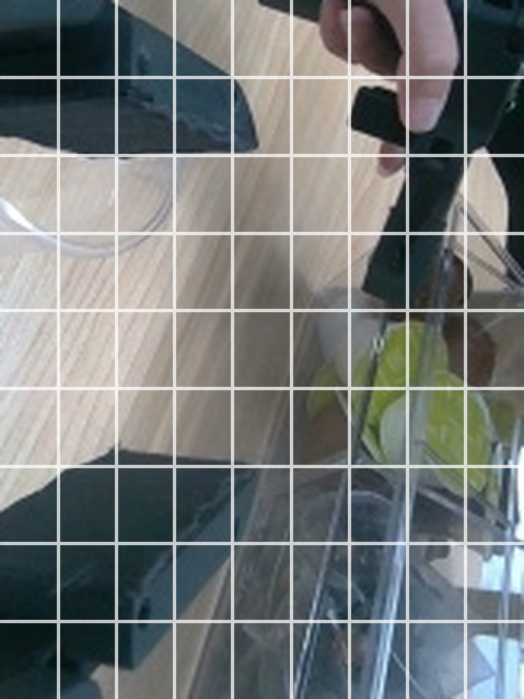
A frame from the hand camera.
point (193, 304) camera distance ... 0.32 m
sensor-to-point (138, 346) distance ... 0.29 m
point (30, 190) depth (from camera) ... 0.25 m
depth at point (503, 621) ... 0.30 m
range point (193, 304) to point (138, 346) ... 0.04 m
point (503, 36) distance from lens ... 0.23 m
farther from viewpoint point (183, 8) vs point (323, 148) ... point (323, 148)
